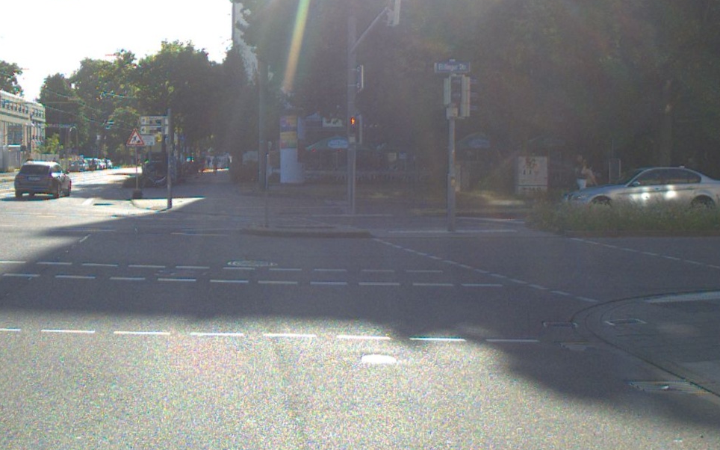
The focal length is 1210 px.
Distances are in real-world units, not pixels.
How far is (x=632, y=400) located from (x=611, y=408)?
1.29 feet

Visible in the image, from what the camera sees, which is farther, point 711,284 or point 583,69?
point 583,69

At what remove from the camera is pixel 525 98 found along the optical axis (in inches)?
1854

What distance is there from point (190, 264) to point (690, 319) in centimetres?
822

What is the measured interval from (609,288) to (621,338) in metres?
4.66

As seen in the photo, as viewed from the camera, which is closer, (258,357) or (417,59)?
(258,357)

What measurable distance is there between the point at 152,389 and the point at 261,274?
8.66 metres

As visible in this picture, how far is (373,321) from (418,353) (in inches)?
79.3

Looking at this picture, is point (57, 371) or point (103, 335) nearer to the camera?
point (57, 371)

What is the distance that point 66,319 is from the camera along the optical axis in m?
11.9

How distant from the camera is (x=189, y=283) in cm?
1582

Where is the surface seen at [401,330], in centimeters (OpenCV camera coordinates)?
(40, 98, 1194)

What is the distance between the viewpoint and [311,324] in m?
12.2

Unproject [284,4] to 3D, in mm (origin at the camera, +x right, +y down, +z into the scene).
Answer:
(-3014, -8475, 48194)

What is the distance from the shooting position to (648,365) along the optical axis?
1042 centimetres

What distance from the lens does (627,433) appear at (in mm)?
7671

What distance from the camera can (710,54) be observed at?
143 feet

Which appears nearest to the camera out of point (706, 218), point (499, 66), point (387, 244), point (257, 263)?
point (257, 263)

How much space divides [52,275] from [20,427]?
932 centimetres

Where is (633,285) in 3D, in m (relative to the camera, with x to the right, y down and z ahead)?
(3.67, 0.77, 16.67)

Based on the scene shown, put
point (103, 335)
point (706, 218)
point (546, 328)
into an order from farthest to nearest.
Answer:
point (706, 218) > point (546, 328) > point (103, 335)

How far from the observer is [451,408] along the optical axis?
8.21 m

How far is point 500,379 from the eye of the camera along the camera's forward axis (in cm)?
933
